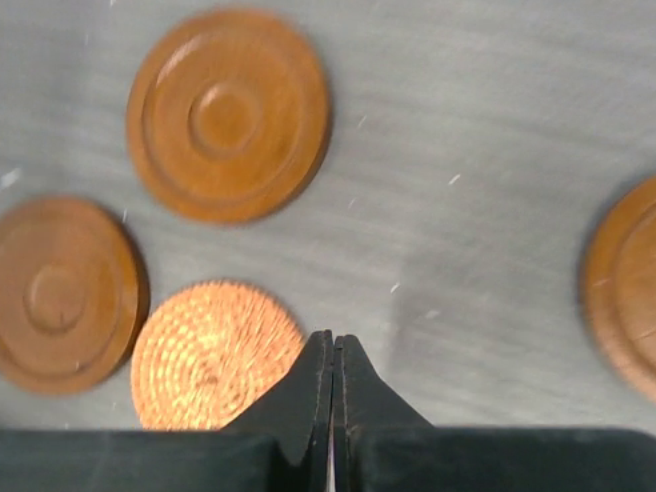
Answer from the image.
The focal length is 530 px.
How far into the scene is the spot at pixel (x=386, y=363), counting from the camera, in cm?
24.8 centimeters

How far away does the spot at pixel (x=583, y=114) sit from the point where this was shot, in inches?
9.2 inches

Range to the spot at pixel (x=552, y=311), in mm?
231 millimeters

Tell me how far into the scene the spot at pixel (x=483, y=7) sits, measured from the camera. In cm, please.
25.0 centimeters

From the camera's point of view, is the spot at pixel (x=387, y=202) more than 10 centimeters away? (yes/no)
yes

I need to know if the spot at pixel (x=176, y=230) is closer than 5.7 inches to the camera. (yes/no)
no

